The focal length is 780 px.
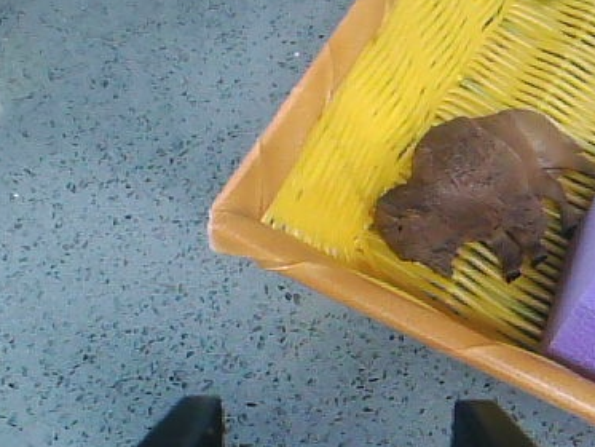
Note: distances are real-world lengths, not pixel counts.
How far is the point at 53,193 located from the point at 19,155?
0.02 meters

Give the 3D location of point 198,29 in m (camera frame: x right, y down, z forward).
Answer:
(-0.043, -0.085, 0.354)

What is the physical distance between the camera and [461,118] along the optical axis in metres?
0.28

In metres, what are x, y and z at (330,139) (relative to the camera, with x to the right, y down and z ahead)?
(0.011, -0.027, 0.253)

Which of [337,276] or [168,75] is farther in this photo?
[168,75]

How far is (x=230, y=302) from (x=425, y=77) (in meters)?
0.11

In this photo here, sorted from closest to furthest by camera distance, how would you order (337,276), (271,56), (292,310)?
(337,276)
(292,310)
(271,56)

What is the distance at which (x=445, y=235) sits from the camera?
269 mm

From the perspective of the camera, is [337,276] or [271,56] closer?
[337,276]

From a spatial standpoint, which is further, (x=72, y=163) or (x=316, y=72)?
(x=72, y=163)

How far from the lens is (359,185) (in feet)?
0.91

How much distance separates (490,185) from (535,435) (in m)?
0.09

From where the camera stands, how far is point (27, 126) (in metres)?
0.33

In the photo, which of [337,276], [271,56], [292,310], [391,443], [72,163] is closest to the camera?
[337,276]

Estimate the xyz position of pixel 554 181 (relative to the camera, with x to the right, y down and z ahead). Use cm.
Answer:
(9.3, -1.5, 28.1)

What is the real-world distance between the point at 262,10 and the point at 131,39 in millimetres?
59

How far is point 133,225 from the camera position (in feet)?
1.02

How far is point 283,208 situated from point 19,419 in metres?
0.12

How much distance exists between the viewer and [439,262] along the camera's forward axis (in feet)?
0.90

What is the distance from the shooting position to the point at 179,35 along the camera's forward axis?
353 millimetres

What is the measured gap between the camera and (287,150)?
23.7cm

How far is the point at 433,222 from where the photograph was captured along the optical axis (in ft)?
0.88

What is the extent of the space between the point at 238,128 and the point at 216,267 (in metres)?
0.06
